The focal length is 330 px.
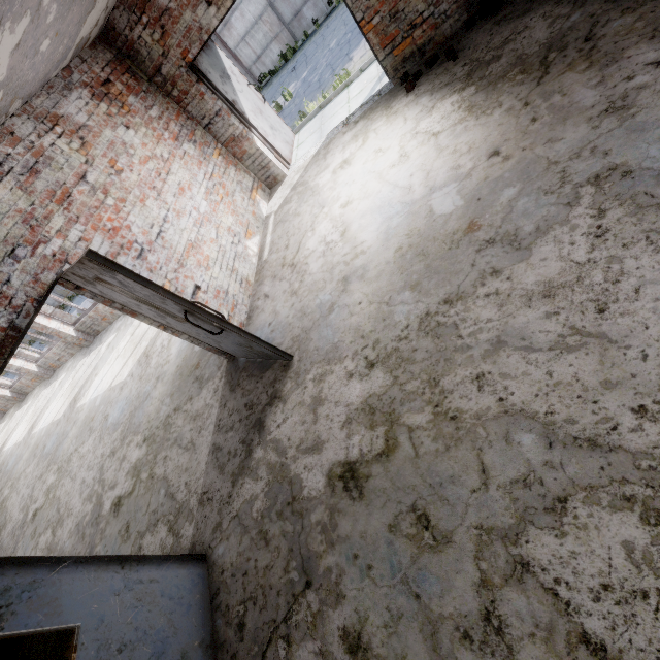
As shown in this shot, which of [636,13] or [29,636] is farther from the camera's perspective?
[636,13]

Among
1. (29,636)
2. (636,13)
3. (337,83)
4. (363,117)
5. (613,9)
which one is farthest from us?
(337,83)

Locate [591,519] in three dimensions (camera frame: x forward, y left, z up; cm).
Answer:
(169, -134, -97)

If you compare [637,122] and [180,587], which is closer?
[637,122]

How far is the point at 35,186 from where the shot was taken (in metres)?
3.37

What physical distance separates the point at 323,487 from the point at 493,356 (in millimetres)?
1748

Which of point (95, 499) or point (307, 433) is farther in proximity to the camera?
point (95, 499)

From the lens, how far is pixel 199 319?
10.7 ft

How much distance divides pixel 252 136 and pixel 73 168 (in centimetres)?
317

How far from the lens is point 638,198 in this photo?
7.20 feet

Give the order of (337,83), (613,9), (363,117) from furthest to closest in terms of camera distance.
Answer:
(337,83), (363,117), (613,9)

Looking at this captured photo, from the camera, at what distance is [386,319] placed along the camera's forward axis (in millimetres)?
3186

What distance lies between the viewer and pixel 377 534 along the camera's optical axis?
92.6 inches

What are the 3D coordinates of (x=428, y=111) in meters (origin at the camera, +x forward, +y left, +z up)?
(4.25, -1.27, 2.81)

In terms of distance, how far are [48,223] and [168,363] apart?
3404mm

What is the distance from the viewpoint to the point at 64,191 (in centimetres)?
357

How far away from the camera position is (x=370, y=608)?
2.17 meters

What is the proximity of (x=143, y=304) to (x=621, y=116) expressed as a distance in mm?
4435

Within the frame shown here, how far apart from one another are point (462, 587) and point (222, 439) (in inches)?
119

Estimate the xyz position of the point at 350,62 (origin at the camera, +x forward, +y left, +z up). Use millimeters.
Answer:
(10516, -641, 8528)

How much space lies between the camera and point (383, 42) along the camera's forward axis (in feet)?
15.6

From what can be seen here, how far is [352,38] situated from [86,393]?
1426cm

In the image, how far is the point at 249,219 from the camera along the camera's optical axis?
5898 millimetres
